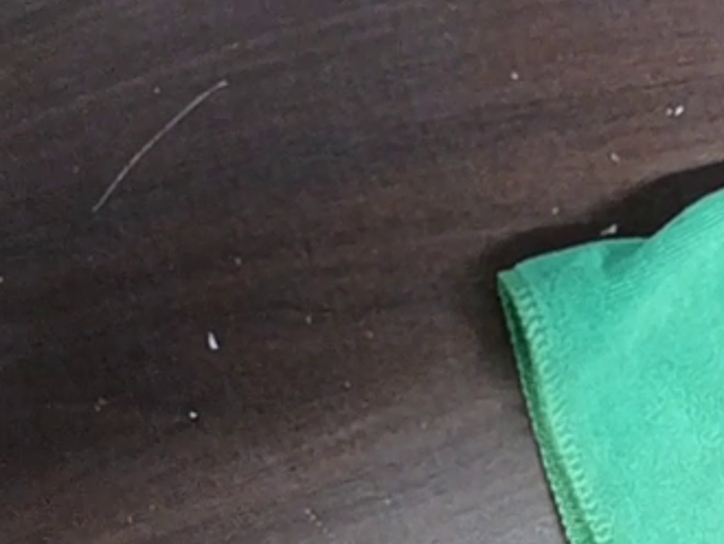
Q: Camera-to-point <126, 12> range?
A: 8.7 inches
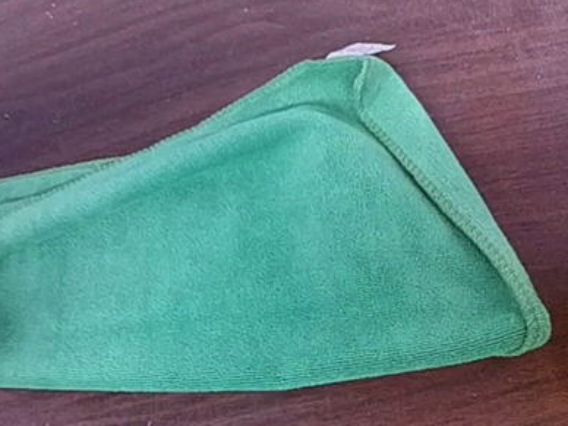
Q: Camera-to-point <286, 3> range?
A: 11.5 inches
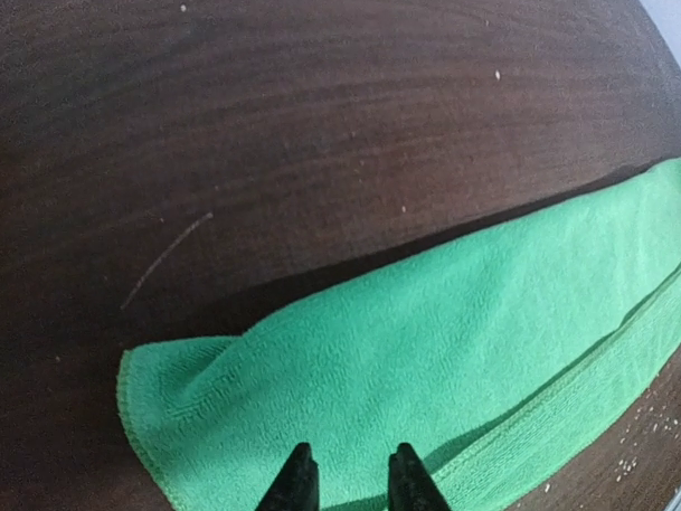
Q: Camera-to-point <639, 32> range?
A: 13.8 inches
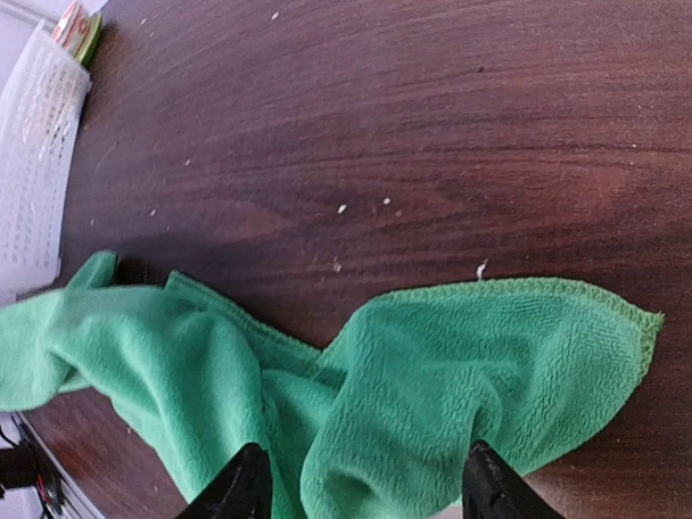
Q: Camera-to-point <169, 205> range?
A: 9.5 inches
